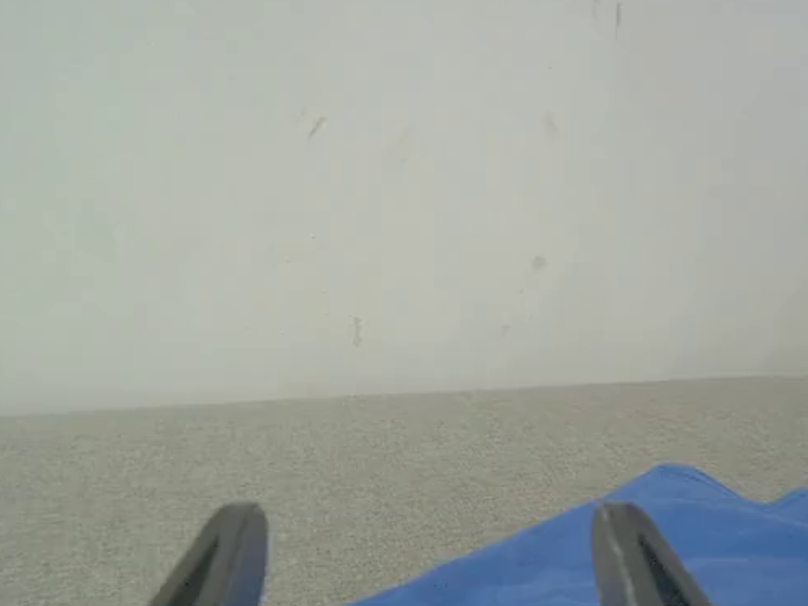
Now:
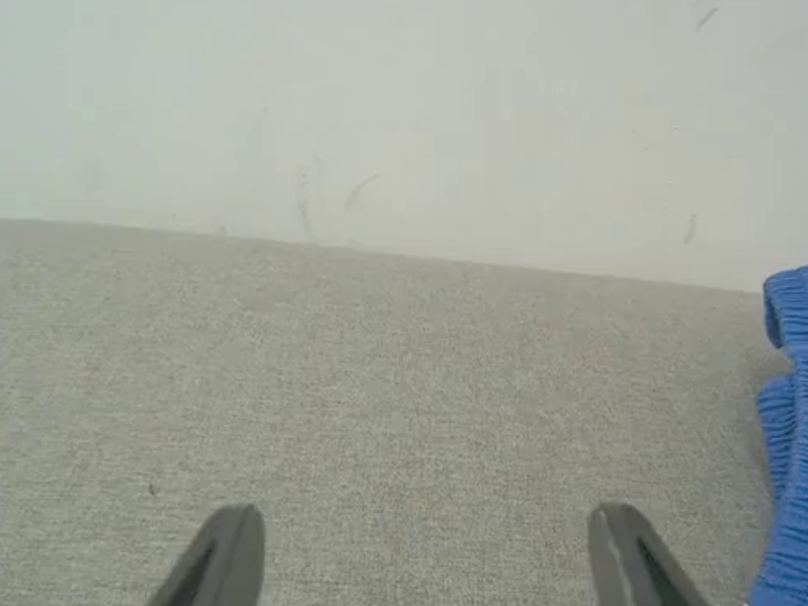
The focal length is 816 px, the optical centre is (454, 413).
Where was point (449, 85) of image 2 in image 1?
[54, 221]
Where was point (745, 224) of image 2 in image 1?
[406, 317]
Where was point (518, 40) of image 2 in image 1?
[120, 167]
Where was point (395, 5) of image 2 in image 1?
out of view
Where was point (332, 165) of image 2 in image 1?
out of view
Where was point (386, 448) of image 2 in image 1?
out of view
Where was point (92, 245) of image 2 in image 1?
out of view
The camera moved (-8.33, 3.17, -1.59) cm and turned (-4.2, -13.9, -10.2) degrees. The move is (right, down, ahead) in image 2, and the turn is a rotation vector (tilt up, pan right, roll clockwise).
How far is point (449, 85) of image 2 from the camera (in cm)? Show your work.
Match in image 1: (54, 221)
Lens distortion: small
With the camera's turn undone = (54, 221) rotated by (4.2, 13.9, 10.2) degrees = (312, 127)
Parallax in x = 312 - 449 = -137 px
Pixels from centre = 312 - 454 = -142 px
Depth = (focal length · move right - pixels from centre · move ahead) / parallax = (816 · (-8.33) - (-142) · (-1.59)) / (-137) = (-6797.28 - 225.78) / (-137) = -7023.06 / (-137) = 51.3 cm
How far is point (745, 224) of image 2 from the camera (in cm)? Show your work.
Match in image 1: (406, 317)
Lens distortion: small
With the camera's turn undone = (406, 317) rotated by (4.2, 13.9, 10.2) degrees = (629, 264)
Parallax in x = 629 - 745 = -116 px
Pixels from centre = 629 - 454 = 175 px
Depth = (focal length · move right - pixels from centre · move ahead) / parallax = (816 · (-8.33) - 175 · (-1.59)) / (-116) = (-6797.28 - (-278.25)) / (-116) = -6519.03 / (-116) = 56.2 cm
